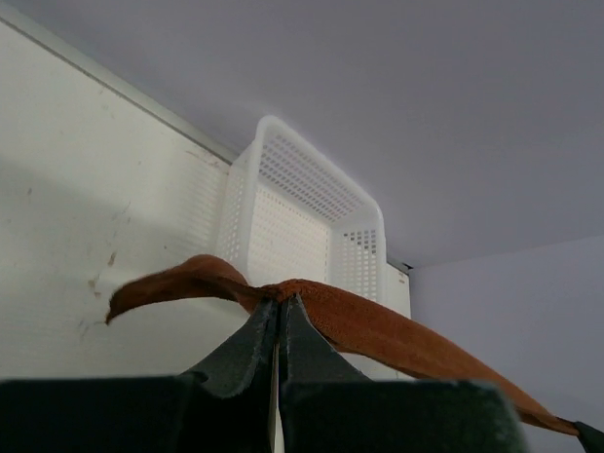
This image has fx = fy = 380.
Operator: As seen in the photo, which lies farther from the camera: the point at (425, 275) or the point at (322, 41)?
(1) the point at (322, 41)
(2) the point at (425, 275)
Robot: (2)
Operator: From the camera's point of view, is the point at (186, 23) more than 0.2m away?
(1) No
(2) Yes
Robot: (2)
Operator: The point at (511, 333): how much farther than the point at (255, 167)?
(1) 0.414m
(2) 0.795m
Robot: (1)
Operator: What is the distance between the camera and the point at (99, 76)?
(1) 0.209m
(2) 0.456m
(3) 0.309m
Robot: (2)
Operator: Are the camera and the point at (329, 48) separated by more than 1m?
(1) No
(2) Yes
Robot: (1)
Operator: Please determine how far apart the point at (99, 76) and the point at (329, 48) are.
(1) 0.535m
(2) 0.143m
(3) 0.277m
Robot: (3)
